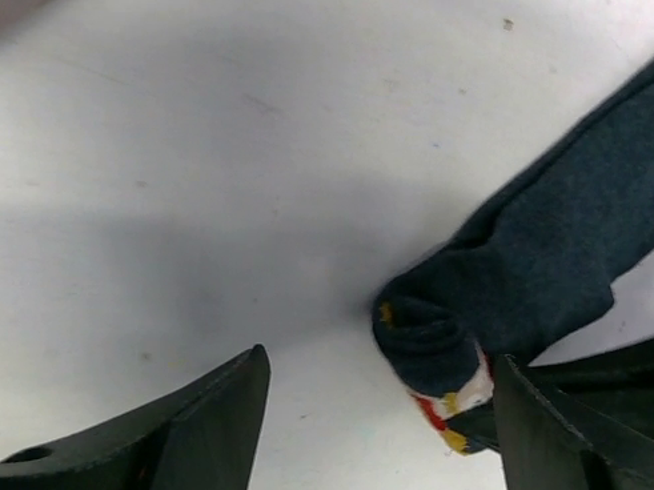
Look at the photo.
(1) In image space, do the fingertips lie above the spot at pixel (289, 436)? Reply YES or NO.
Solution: YES
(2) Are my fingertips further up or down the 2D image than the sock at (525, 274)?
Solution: down
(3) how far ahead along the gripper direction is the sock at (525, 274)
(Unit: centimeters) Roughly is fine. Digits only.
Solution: 5
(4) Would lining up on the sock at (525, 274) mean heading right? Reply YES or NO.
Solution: YES
